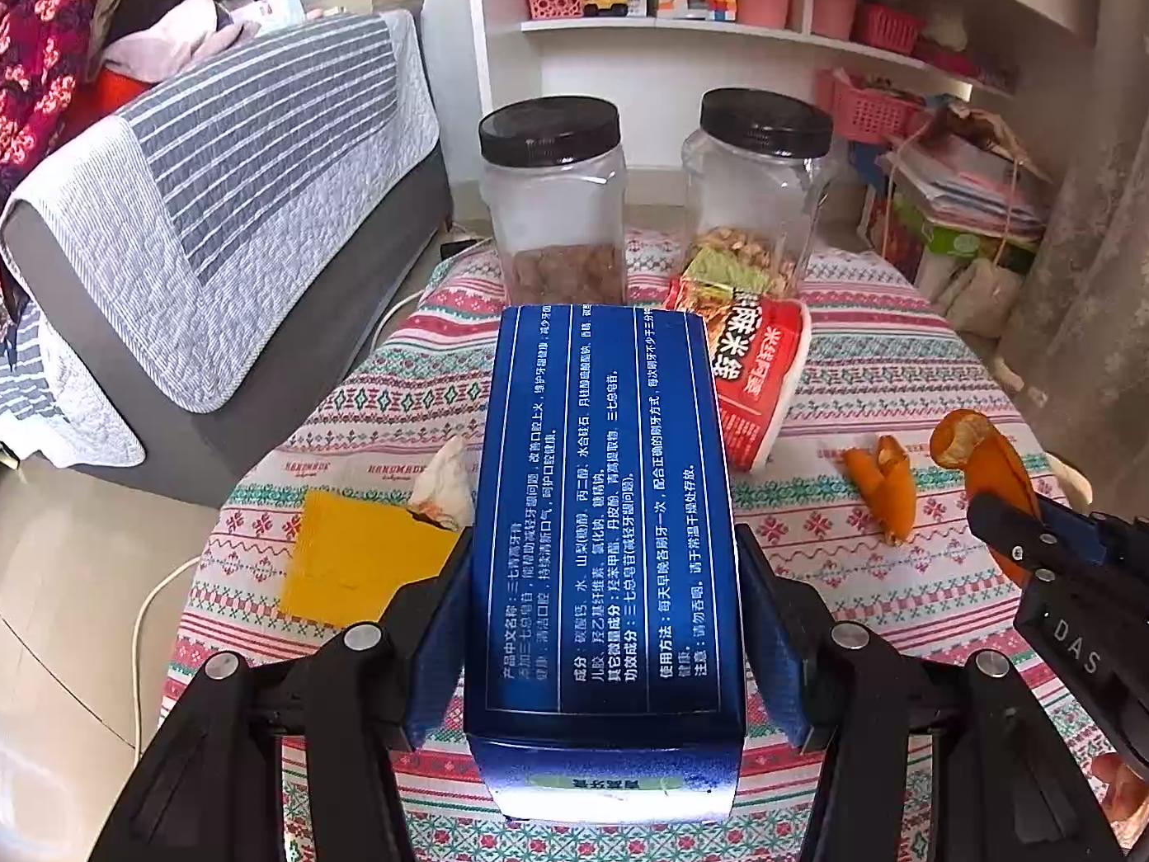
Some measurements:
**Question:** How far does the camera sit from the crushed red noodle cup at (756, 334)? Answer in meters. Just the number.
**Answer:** 0.261

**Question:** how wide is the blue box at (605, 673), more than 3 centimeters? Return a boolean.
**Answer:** True

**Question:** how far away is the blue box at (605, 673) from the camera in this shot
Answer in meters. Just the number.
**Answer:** 0.086

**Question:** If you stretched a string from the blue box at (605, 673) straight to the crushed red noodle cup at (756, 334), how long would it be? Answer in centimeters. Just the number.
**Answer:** 21.2

